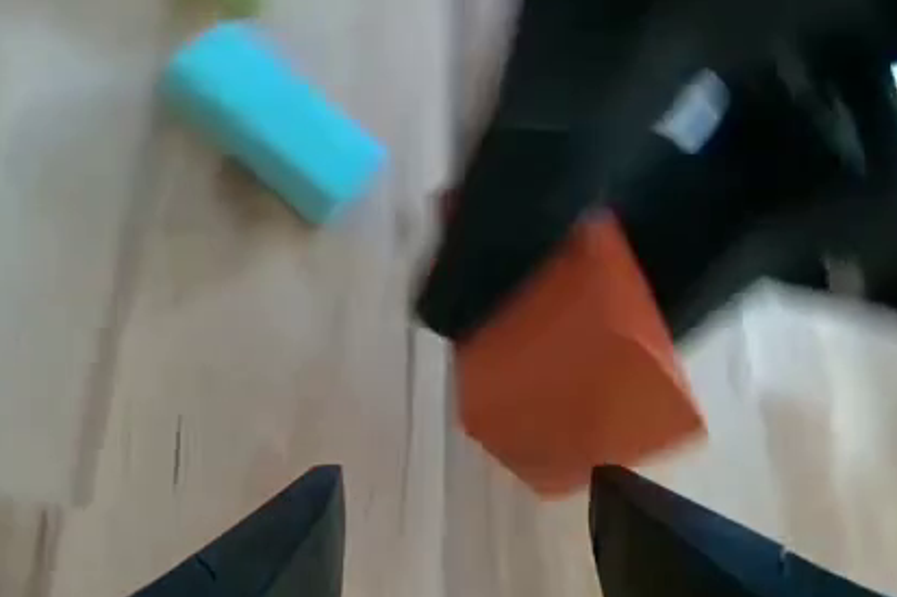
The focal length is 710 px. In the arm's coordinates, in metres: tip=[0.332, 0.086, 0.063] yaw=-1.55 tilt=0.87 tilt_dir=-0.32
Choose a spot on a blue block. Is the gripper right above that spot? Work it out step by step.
Blue block: pixel (229, 85)
Where the gripper would land: (339, 572)
Offset right in the image ≈ -0.042 m
Offset up in the image ≈ 0.126 m
Image right, in the arm's axes = (cos(yaw), sin(yaw)) = (cos(-1.55), sin(-1.55)) = (0.021, -1.000)
Image up, in the arm's axes = (-sin(yaw), cos(yaw)) = (1.000, 0.021)
Move = offset right × image right + offset up × image up = -0.042 × (0.021, -1.000) + 0.126 × (1.000, 0.021) = (0.125, 0.045) m
Target = tip + move = (0.332, 0.086) + (0.125, 0.045) = (0.457, 0.131) m
Distance to move = √(0.125² + 0.045²) = 0.133 m
Lined up (within 0.02 m)? 0.133 ≥ 0.02, so no
